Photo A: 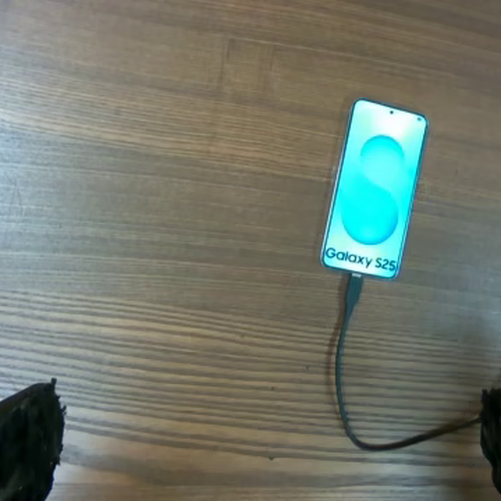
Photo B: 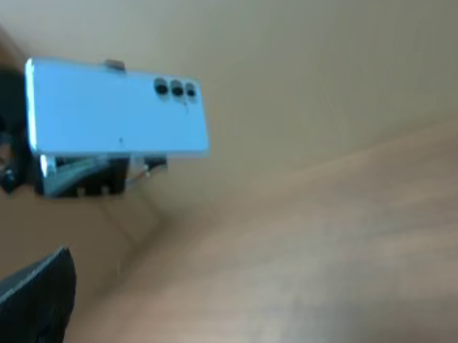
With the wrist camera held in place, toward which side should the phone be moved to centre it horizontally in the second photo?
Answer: right
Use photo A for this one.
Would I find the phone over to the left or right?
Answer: right
